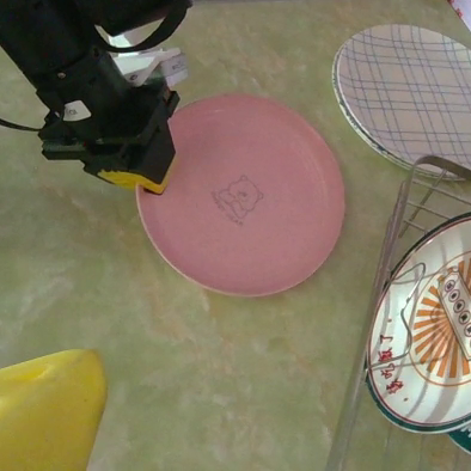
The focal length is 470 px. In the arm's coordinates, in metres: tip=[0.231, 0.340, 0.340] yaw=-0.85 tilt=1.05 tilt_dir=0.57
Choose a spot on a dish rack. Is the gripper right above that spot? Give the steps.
Dish rack: pixel (369, 444)
Going straight down, the gripper lands at: (205, 466)
Error right in the image ≈ 0.134 m
Error up in the image ≈ 0.016 m
Image right, in the arm's axes = (cos(yaw), sin(yaw)) = (cos(-0.85), sin(-0.85)) = (0.660, -0.751)
Image up, in the arm's axes = (-sin(yaw), cos(yaw)) = (0.751, 0.660)
Move = error right · image right + error up · image up = 0.134 · (0.660, -0.751) + 0.016 · (0.751, 0.660) = (0.100, -0.090) m
New position = tip + move = (0.231, 0.340) + (0.100, -0.090) = (0.331, 0.250) m
Distance to move = √(0.100² + (-0.090)²) = 0.135 m
Lined up (within 0.02 m)? 0.135 ≥ 0.02, so no
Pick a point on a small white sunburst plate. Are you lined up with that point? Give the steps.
Small white sunburst plate: pixel (452, 322)
Going straight down, the gripper lands at: (205, 466)
Error right in the image ≈ 0.173 m
Error up in the image ≈ 0.091 m
Image right, in the arm's axes = (cos(yaw), sin(yaw)) = (cos(-0.85), sin(-0.85)) = (0.660, -0.751)
Image up, in the arm's axes = (-sin(yaw), cos(yaw)) = (0.751, 0.660)
Move = error right · image right + error up · image up = 0.173 · (0.660, -0.751) + 0.091 · (0.751, 0.660) = (0.183, -0.070) m
New position = tip + move = (0.231, 0.340) + (0.183, -0.070) = (0.414, 0.270) m
Distance to move = √(0.183² + (-0.070)²) = 0.196 m
Lined up (within 0.02 m)? 0.196 ≥ 0.02, so no
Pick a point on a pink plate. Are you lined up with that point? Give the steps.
Pink plate: pixel (246, 216)
Going straight down, the gripper lands at: (205, 466)
Error right in the image ≈ 0.019 m
Error up in the image ≈ 0.211 m
Image right, in the arm's axes = (cos(yaw), sin(yaw)) = (cos(-0.85), sin(-0.85)) = (0.660, -0.751)
Image up, in the arm's axes = (-sin(yaw), cos(yaw)) = (0.751, 0.660)
Move = error right · image right + error up · image up = 0.019 · (0.660, -0.751) + 0.211 · (0.751, 0.660) = (0.171, 0.125) m
New position = tip + move = (0.231, 0.340) + (0.171, 0.125) = (0.402, 0.465) m
Distance to move = √(0.171² + 0.125²) = 0.212 m
Lined up (within 0.02 m)? 0.212 ≥ 0.02, so no
